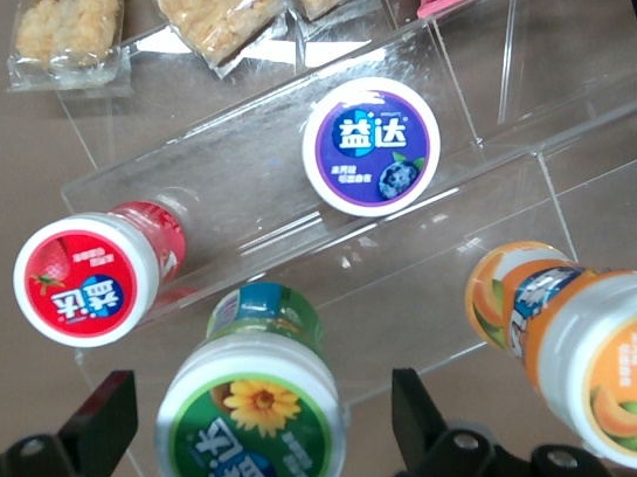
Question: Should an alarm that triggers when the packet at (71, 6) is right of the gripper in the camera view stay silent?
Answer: Yes.

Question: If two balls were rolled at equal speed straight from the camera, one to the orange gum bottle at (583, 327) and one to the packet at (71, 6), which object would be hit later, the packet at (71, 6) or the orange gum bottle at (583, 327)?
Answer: The packet.

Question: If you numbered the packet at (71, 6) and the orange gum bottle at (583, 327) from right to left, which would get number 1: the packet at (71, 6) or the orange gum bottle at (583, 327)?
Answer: The orange gum bottle.

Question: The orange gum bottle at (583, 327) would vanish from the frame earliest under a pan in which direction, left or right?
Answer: Left.

